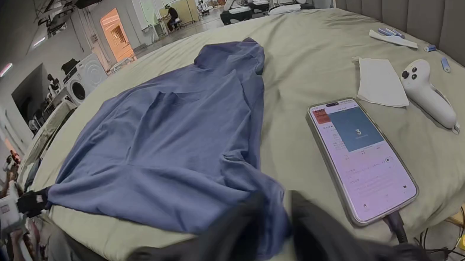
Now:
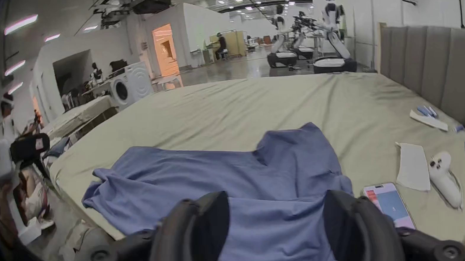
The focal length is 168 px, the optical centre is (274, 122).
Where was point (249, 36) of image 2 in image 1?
[201, 1]
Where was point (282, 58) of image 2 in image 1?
[236, 14]
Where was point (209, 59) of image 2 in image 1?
[163, 33]
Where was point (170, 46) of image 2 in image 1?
[121, 31]
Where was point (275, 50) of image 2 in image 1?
[228, 8]
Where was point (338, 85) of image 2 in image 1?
[287, 20]
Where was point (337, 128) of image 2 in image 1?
[278, 53]
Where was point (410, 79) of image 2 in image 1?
[368, 7]
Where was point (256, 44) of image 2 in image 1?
[210, 7]
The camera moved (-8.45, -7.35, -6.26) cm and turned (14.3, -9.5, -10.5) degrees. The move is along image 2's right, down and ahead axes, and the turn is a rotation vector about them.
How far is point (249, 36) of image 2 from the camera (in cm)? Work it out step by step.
Same point in image 1: (201, 1)
Lens distortion: too large to triangulate
Depth by eye ≈ 725.7 cm
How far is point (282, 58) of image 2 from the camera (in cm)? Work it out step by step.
Same point in image 1: (236, 14)
Lens distortion: too large to triangulate
Depth by eye ≈ 380.2 cm
